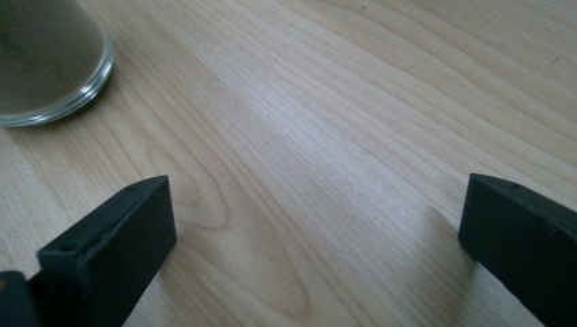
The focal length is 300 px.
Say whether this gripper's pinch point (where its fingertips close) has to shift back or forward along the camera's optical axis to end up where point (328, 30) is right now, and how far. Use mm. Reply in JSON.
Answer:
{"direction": "forward", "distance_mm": 31}

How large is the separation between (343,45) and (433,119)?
0.174ft

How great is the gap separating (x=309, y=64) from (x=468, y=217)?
88mm

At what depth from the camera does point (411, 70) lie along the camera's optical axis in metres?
0.132

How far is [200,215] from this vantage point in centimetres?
10.1

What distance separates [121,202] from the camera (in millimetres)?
67

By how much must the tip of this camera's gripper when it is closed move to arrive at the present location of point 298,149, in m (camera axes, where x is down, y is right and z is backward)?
(-0.012, -0.005, 0.000)

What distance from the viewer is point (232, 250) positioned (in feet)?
0.313

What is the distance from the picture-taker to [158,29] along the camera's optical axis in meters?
0.142

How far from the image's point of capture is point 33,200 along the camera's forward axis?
102 millimetres

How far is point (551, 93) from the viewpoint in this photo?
0.417 feet

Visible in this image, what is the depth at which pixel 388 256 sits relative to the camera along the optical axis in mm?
95

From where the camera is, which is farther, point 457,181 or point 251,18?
point 251,18

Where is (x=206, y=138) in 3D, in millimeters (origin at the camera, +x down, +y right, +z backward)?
(-10, -32, -114)

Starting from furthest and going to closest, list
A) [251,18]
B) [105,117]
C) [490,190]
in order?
[251,18] → [105,117] → [490,190]

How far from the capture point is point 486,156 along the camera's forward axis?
112 millimetres

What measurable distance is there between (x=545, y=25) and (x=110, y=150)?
0.209 meters

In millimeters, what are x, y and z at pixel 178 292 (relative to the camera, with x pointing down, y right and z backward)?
(39, -33, -90)

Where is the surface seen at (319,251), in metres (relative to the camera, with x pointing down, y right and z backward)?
(0.028, 0.010, -0.096)

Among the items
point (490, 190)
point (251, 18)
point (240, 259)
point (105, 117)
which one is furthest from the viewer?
point (251, 18)

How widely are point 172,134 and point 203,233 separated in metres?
0.042

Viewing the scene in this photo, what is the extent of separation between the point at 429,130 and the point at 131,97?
123mm

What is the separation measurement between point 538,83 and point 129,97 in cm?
17.7

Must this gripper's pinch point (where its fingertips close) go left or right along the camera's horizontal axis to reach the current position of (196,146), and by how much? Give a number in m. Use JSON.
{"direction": "left", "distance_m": 0.044}

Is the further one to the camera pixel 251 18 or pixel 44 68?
pixel 251 18

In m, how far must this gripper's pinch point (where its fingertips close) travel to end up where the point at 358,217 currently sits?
0.022
